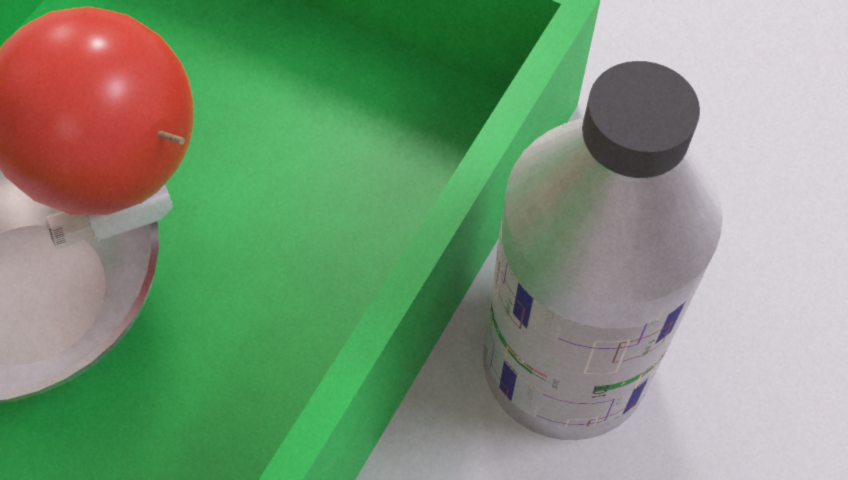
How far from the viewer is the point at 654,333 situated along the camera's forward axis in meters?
0.364

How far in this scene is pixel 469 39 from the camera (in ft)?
1.644

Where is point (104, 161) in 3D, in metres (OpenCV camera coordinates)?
(-0.107, -0.026, 0.382)

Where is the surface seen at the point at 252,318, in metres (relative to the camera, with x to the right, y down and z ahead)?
(-0.070, 0.032, 0.464)

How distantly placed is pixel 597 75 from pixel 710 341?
0.139 metres

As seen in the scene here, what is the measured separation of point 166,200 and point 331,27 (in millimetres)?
144

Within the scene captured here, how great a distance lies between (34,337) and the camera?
454mm

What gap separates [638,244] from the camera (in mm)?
327

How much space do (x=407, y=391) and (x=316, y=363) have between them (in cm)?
3.8

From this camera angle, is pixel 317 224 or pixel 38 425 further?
pixel 317 224

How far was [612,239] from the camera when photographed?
1.070ft

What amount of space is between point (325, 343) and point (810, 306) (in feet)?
0.659

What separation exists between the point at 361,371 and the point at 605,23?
24.8 centimetres

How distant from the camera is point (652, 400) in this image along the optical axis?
1.482 feet

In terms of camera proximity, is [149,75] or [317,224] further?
[317,224]

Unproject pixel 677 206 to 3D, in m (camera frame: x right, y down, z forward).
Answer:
(0.072, -0.010, 0.326)

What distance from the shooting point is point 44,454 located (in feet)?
1.428

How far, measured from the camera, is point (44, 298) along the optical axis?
463 mm

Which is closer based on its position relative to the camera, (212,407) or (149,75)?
(149,75)

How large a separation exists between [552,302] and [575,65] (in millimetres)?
153

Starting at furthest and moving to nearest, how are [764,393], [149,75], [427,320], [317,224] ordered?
[317,224]
[764,393]
[427,320]
[149,75]

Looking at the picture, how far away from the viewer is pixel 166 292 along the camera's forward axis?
0.469 m

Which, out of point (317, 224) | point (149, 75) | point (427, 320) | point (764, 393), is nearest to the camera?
point (149, 75)
